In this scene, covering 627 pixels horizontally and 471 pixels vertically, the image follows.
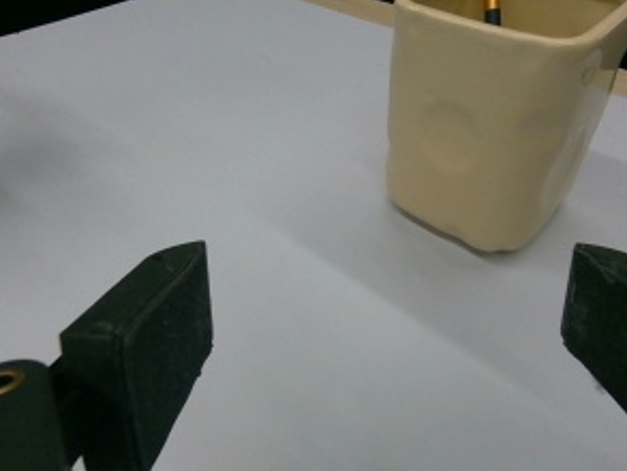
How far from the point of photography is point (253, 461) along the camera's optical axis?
0.551ft

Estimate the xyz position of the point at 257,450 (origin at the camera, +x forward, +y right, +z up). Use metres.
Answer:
(0.171, -0.020, -0.078)

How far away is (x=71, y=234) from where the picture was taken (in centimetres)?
26.2

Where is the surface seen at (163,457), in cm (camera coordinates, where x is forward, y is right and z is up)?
(17.2, -5.4, -8.0)

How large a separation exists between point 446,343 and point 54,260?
20.0 cm

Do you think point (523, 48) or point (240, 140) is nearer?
point (523, 48)

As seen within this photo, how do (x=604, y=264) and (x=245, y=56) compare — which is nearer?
(x=604, y=264)

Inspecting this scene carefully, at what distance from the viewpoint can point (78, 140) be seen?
1.084 ft

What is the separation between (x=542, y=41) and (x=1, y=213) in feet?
0.953

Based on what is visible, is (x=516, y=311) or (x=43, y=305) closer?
(x=516, y=311)

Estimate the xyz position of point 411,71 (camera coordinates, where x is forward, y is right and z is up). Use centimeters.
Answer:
(19.3, 4.2, 6.9)

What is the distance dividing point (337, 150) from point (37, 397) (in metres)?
0.260

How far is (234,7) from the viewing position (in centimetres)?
50.4

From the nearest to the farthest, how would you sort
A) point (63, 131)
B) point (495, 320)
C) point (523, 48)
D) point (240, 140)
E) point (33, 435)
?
point (33, 435), point (523, 48), point (495, 320), point (240, 140), point (63, 131)

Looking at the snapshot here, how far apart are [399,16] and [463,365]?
0.145 metres

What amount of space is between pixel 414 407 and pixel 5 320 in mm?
188

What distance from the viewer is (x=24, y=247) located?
0.257 metres

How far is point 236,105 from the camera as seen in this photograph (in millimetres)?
353

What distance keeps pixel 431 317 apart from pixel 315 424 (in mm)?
69

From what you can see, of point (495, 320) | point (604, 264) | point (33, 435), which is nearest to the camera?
point (33, 435)

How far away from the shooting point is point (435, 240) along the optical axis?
0.239 metres

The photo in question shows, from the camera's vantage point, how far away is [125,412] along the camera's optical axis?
0.068 meters

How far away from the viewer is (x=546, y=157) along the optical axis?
7.20 inches
